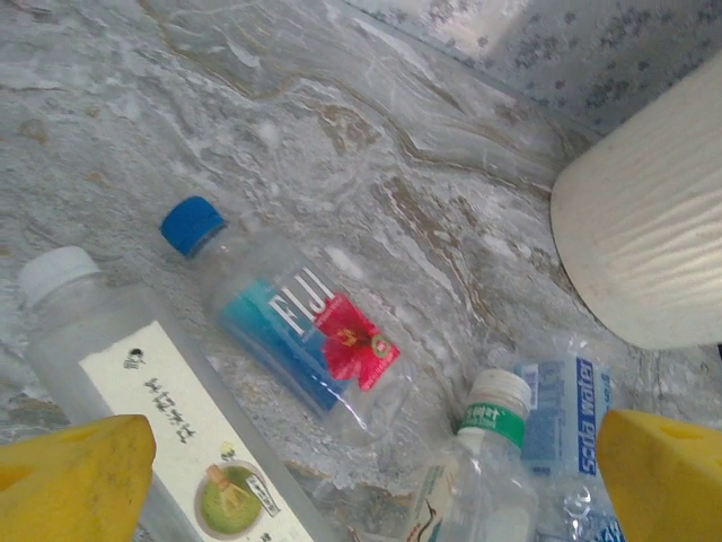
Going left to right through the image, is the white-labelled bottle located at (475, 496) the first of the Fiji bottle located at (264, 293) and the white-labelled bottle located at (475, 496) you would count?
no
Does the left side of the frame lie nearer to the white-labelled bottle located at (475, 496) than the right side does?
no
